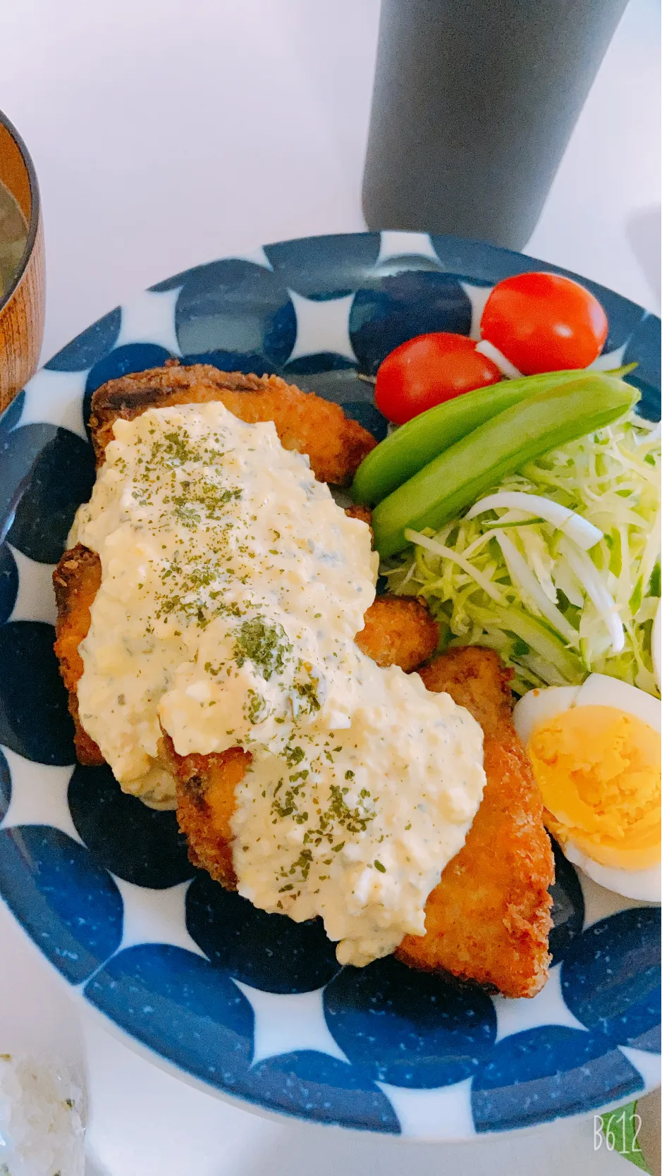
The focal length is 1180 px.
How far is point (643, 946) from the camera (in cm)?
24.1
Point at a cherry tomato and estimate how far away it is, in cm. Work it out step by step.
Position in the image: (545, 322)
Edges: (483, 309), (605, 336)
Apparent span = √((605 − 483)² + (336 − 309)²) = 125 px
Actual span ≈ 3.0 cm
Depth = focal length × actual span ÷ apparent span = 1180 × 3.0 ÷ 125 = 28.3 cm
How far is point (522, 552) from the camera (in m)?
0.274
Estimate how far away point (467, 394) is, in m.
0.272
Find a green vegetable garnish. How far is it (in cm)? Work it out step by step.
Position in the image: (445, 431)
Edges: (352, 488), (634, 364)
Apparent span = √((634 − 352)² + (488 − 364)²) = 308 px
Actual span ≈ 7.2 cm
Depth = focal length × actual span ÷ apparent span = 1180 × 7.2 ÷ 308 = 27.6 cm
